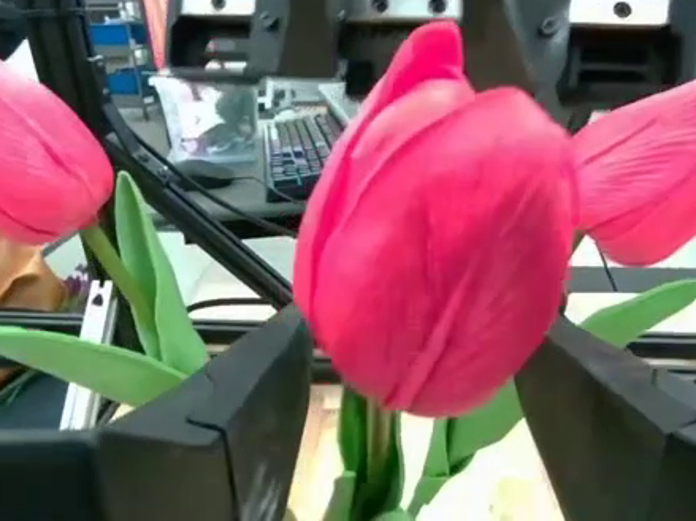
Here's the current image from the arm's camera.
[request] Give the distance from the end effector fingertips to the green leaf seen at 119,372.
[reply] approx 7.3 centimeters
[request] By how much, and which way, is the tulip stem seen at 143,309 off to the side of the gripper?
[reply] Around 7.2 centimeters to the left.
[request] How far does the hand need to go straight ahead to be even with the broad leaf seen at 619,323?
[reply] Estimated 1.9 centimeters.
